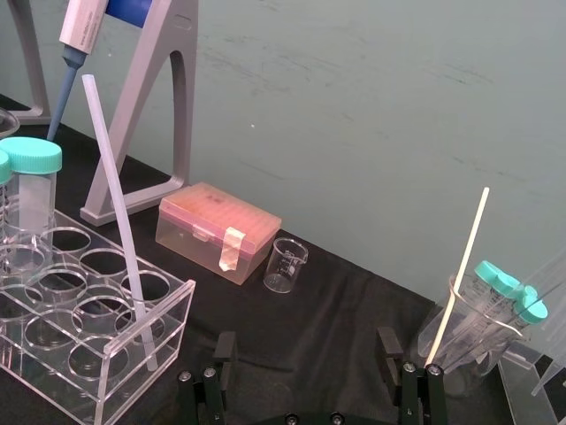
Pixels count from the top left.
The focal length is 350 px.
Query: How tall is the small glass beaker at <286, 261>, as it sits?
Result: about 4.7 centimeters
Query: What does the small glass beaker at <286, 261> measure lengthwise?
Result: about 6.0 centimeters
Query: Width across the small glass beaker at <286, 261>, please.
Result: about 3.3 centimeters
